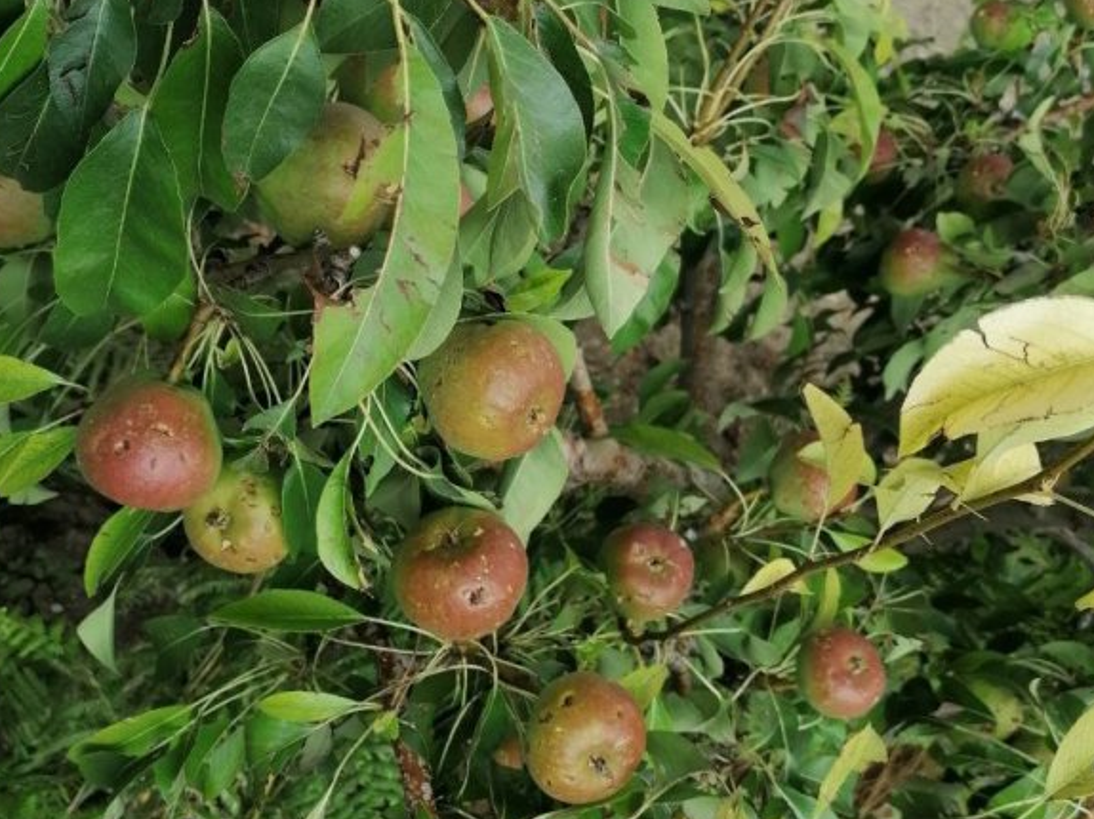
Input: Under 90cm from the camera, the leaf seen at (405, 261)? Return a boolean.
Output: True
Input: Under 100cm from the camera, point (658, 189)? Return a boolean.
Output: True
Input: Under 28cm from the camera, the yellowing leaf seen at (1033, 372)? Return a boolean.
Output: False
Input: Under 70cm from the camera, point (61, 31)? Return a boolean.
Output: True
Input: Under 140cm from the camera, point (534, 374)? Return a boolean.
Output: True
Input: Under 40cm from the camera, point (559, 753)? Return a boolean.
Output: False
